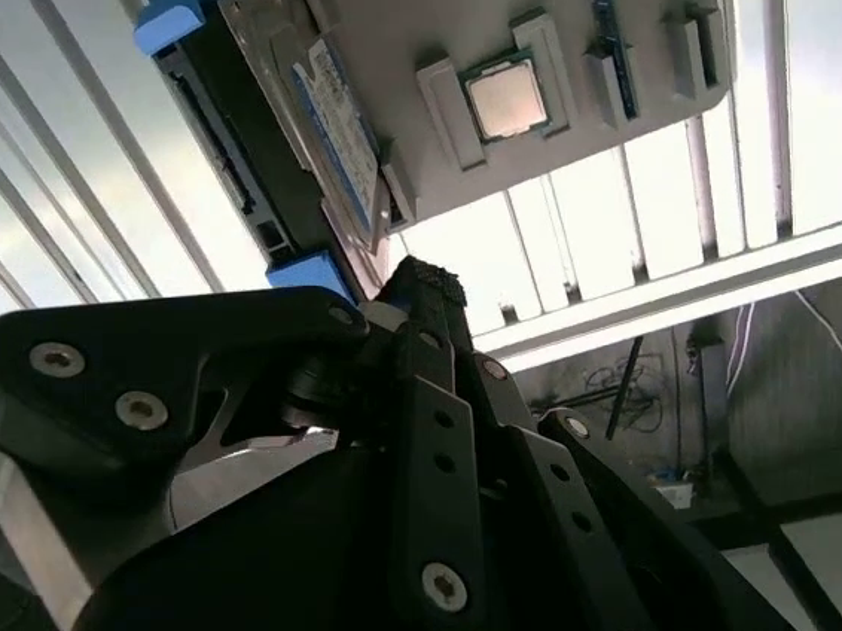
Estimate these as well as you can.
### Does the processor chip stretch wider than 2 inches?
No

